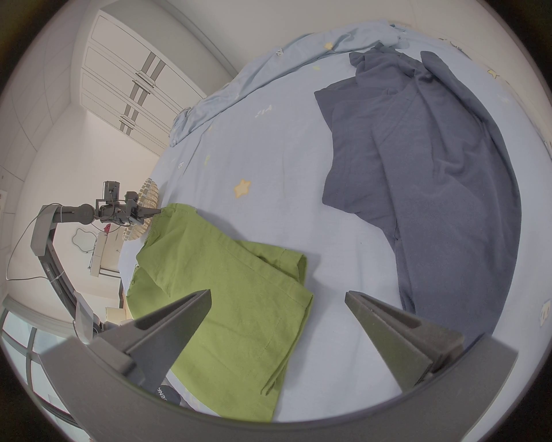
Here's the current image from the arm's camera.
the spot at pixel (397, 138) distance from viewpoint = 0.126 m
point-to-point distance the spot at pixel (408, 198)–the spot at pixel (183, 247) = 0.316 m
more distant of the spot at pixel (209, 344) / the spot at pixel (309, 297) = the spot at pixel (209, 344)
which farther the spot at pixel (408, 198) or the spot at pixel (183, 247) = the spot at pixel (183, 247)
distance from camera to the spot at pixel (360, 149) = 0.151 m
